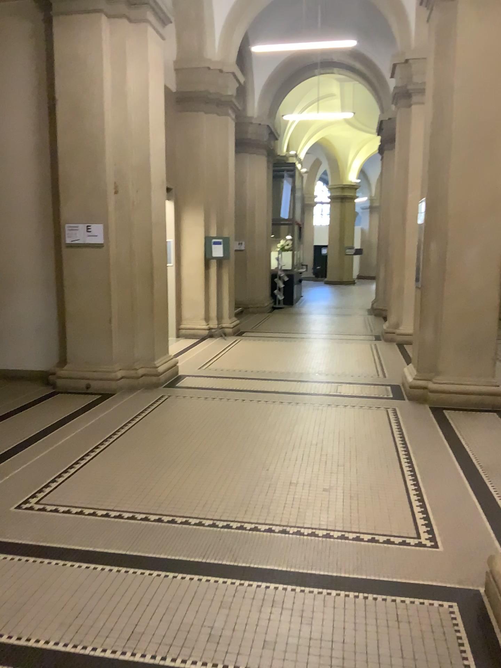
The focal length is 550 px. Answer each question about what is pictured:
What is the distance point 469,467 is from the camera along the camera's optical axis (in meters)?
3.92

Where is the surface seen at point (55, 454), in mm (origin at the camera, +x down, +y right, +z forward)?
(934, -1427, 4070)

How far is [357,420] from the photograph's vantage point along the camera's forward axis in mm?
4910

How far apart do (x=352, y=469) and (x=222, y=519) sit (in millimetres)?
1135

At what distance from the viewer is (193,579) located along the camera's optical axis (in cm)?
256

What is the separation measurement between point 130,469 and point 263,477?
92 cm

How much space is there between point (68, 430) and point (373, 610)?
3.02 m

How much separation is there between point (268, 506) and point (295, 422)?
1.60 meters

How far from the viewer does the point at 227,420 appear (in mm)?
4941

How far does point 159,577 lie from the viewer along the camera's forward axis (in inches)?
101

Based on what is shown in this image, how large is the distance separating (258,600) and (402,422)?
2.76 m

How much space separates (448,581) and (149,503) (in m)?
1.70

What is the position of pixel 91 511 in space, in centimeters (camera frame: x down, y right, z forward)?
(106, -91, 319)

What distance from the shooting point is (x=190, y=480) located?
3.66m

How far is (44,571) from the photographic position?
8.67ft

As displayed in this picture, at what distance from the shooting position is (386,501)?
3381 millimetres

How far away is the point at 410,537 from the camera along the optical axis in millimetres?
2945

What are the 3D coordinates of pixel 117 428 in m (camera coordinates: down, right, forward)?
(0.85, -1.11, 4.68)
